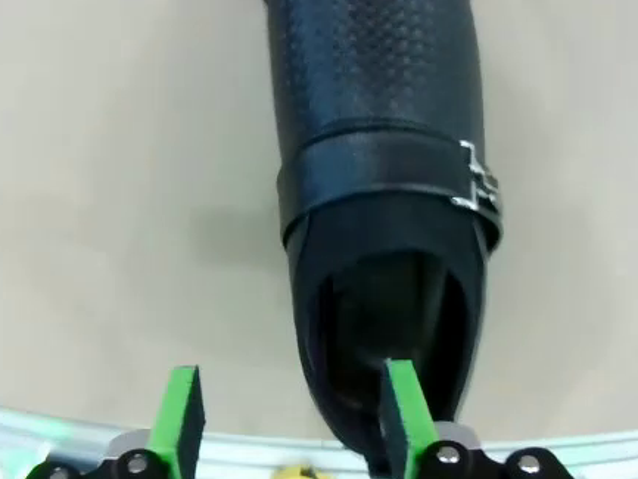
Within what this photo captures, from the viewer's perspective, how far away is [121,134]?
240mm

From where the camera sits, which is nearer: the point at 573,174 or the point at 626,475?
the point at 573,174

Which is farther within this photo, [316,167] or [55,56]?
[55,56]

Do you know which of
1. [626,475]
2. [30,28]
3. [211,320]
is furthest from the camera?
[626,475]

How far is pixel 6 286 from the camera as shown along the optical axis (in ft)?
0.885

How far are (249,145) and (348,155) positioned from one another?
9.0 cm

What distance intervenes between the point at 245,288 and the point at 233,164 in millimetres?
65

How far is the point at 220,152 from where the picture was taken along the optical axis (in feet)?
0.802

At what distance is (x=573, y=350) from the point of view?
0.291 meters

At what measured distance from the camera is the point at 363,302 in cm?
18.1

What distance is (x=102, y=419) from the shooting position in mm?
306

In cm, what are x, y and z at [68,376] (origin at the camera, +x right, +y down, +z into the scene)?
(-15.1, 8.4, 29.3)

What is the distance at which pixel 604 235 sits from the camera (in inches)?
10.39

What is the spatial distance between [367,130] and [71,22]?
15.5cm

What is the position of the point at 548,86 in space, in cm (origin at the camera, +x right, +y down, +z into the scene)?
(11.1, -7.3, 23.5)

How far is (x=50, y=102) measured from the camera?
0.761 feet

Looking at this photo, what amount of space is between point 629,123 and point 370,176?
0.171m
